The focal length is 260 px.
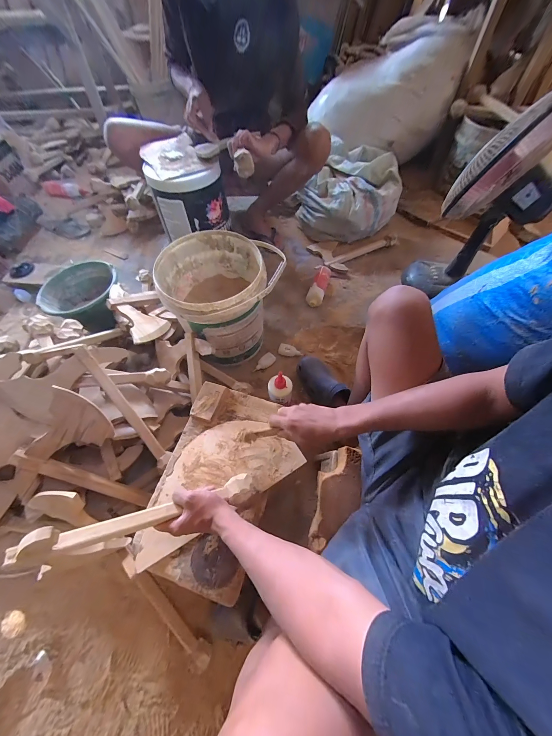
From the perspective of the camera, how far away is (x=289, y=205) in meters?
1.305

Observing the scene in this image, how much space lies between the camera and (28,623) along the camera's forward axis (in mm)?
635

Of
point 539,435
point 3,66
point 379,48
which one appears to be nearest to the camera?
point 539,435

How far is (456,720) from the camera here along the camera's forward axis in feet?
0.522

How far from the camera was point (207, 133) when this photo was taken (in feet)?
2.966

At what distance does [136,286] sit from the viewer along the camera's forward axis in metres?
1.141

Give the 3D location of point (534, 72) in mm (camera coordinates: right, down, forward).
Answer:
(1075, -1228, 1077)

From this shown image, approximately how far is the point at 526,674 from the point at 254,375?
0.793m

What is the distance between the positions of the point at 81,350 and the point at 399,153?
178.7cm

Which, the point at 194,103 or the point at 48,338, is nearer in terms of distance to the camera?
the point at 48,338

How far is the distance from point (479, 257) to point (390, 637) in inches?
56.96

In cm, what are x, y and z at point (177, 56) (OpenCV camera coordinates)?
(-34.7, -110.2, 91.2)

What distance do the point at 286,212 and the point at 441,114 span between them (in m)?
0.895

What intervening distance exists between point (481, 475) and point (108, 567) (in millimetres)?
868

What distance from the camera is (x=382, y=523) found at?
442 mm

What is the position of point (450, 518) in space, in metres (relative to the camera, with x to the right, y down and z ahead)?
(0.201, 0.174, 0.295)

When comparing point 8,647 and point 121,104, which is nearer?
point 8,647

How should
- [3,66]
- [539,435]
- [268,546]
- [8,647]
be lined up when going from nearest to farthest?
1. [539,435]
2. [268,546]
3. [8,647]
4. [3,66]

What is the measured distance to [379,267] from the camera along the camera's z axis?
1.146 m

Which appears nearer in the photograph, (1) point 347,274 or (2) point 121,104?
(1) point 347,274

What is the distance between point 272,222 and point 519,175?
1056 mm

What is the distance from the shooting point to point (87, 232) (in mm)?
1303

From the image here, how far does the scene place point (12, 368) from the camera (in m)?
0.587
